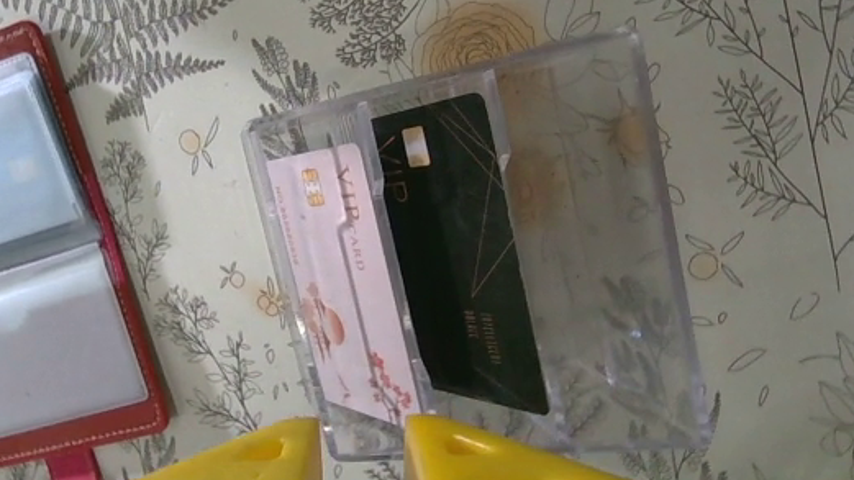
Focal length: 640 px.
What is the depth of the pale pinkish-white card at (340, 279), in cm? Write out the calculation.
Physical span ≈ 8.4 cm
Endpoints: (311, 152), (373, 416)
Apparent span = √((373 - 311)² + (416 - 152)²) = 271 px
Distance from the camera = focal length × physical span / apparent span = 640 × 8.4 / 271 = 19.8 cm
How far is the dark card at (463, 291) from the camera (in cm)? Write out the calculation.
Physical span ≈ 8.4 cm
Endpoints: (426, 106), (486, 400)
Apparent span = √((486 - 426)² + (400 - 106)²) = 300 px
Distance from the camera = focal length × physical span / apparent span = 640 × 8.4 / 300 = 17.9 cm
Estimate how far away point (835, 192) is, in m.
0.198
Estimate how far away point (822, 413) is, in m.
0.208
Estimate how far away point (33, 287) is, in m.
0.238
